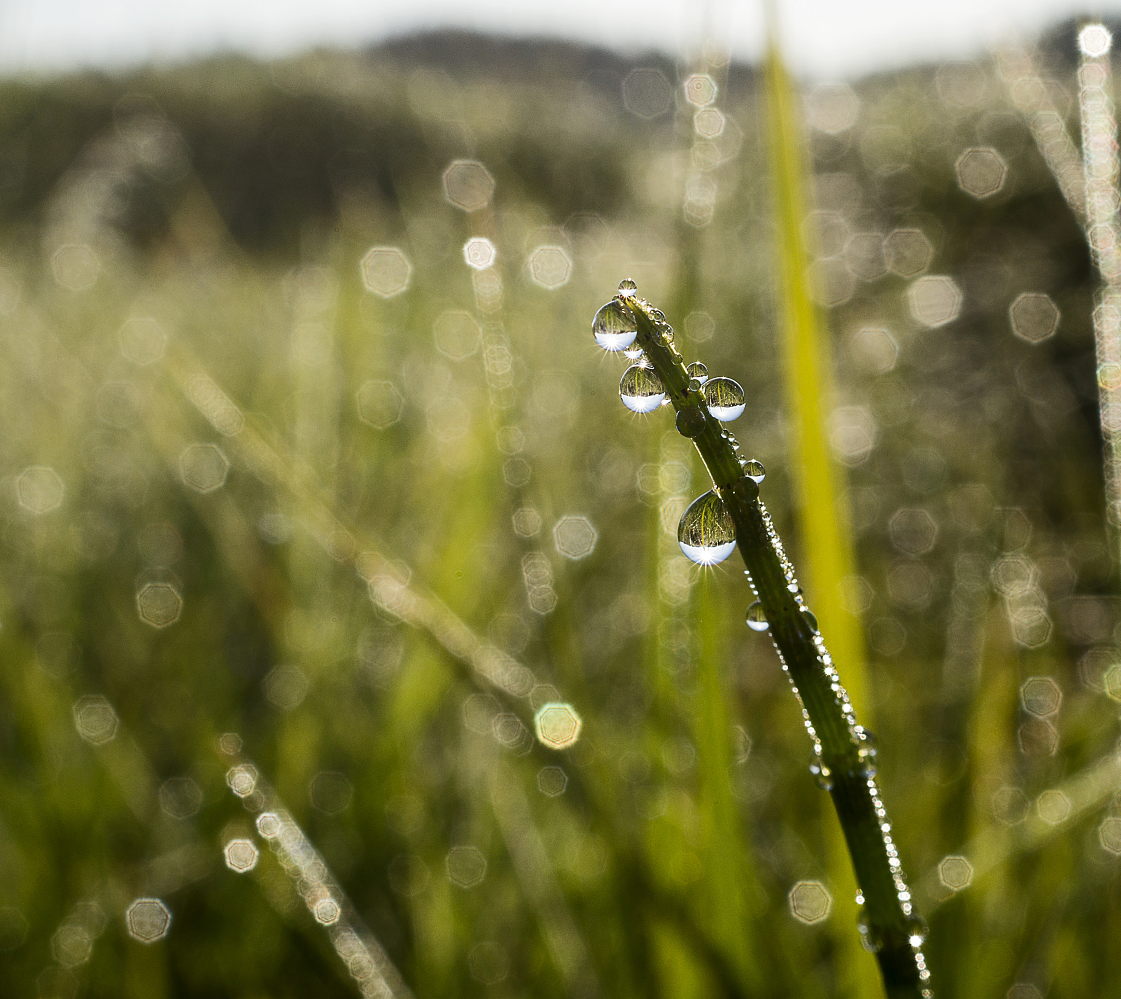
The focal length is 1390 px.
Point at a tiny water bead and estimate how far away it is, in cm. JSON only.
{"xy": [706, 530], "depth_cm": 5.1}
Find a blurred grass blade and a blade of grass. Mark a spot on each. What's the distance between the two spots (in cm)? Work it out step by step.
Blurred grass blade: at (812, 387), depth ~ 9.1 cm
Blade of grass: at (801, 666), depth ~ 4.5 cm
Gap across the image ~ 1.5 cm
Depth gap = 9.1 - 4.5 = 4.6 cm
Total distance = sqrt(gap across the image**2 + depth gap**2) = sqrt(1.5**2 + 4.6**2) = 4.8 cm
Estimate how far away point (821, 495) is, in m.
0.09
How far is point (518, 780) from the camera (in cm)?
12.5
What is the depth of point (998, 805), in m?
0.13
